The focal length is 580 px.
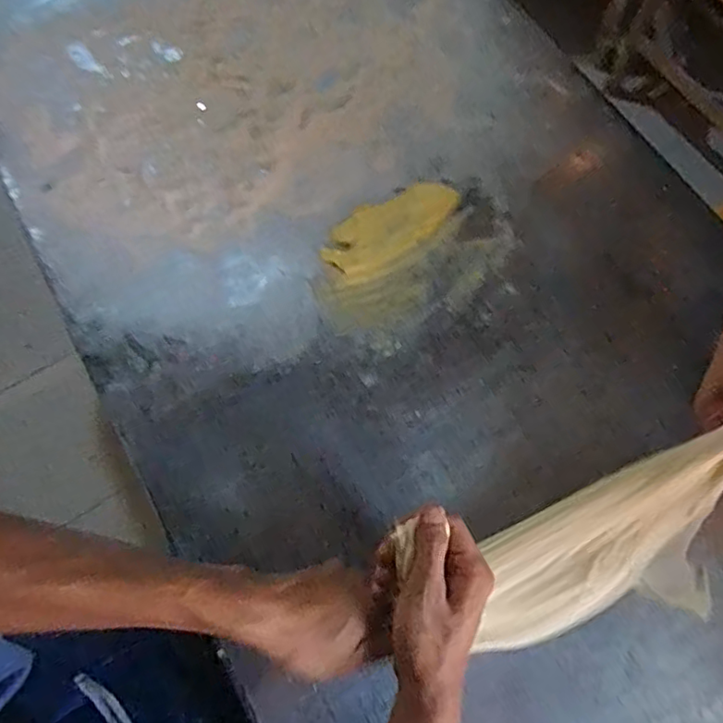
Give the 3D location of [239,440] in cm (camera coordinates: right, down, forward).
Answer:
(-10.9, 7.1, 52.1)

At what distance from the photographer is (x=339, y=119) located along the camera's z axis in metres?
0.652

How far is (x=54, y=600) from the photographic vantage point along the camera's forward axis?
1.140 ft

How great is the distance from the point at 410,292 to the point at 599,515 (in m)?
0.258

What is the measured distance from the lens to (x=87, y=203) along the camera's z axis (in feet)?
2.058

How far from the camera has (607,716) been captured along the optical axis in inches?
17.41

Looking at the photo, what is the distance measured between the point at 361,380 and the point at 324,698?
26.3 cm

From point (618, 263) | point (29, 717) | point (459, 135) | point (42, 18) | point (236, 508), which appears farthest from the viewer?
point (42, 18)

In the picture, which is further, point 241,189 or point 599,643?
point 241,189

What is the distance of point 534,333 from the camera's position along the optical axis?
546 mm

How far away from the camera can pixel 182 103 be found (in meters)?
0.658

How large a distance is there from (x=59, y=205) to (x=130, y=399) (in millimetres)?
249

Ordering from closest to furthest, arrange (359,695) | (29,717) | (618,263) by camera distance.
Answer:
(29,717) < (359,695) < (618,263)

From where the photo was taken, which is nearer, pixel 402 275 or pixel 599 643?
pixel 599 643

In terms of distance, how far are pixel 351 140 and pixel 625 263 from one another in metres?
0.315

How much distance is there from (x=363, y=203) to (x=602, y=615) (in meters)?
0.441

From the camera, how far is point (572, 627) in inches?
18.31

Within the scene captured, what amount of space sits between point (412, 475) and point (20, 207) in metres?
0.509

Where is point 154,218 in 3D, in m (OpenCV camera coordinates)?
(-0.217, -0.150, 0.610)

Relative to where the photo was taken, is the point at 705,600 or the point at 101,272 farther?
the point at 101,272

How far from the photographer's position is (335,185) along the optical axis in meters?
0.620

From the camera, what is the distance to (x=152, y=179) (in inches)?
24.60

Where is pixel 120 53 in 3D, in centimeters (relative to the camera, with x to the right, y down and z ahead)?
(-29.3, -37.6, 70.9)
